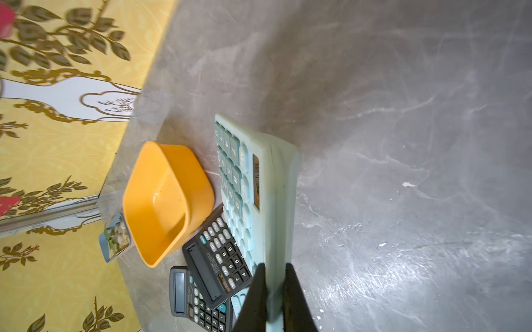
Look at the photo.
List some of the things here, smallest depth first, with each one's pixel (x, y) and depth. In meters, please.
black calculator: [213, 258]; 0.338 m
black calculator: [186, 300]; 0.407 m
yellow plastic container: [168, 194]; 0.434 m

